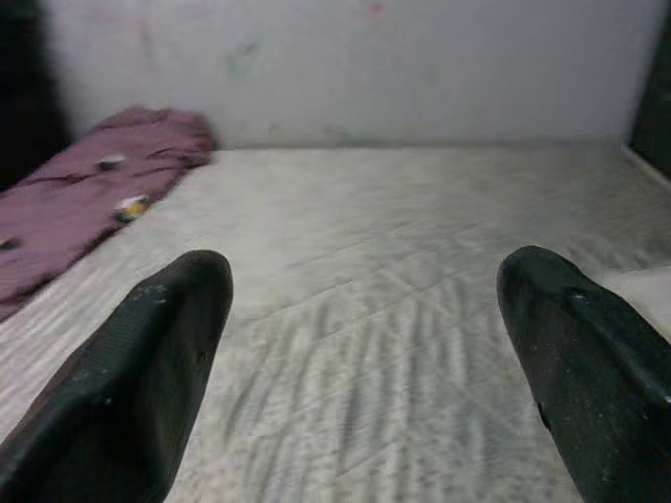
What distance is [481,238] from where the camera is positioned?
0.82 metres

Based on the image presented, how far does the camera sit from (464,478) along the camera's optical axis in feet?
1.44

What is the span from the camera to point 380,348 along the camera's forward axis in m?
0.60

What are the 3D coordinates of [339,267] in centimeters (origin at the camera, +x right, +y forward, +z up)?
(0.1, 77.6, -3.1)

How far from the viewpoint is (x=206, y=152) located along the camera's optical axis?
1315 millimetres

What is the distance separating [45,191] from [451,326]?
1.13m

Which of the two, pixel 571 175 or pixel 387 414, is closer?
pixel 387 414

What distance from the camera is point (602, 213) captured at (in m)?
0.87

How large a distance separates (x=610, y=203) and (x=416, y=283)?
0.50m

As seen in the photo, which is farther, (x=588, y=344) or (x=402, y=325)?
(x=402, y=325)

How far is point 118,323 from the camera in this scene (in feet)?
0.22

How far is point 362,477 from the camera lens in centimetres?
44.7

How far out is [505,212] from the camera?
89.9 centimetres

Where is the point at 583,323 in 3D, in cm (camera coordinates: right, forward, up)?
(4.0, 6.9, -1.2)

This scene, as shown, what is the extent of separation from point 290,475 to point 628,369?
0.46m

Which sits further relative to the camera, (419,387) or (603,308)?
(419,387)

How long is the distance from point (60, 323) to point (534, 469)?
0.73m
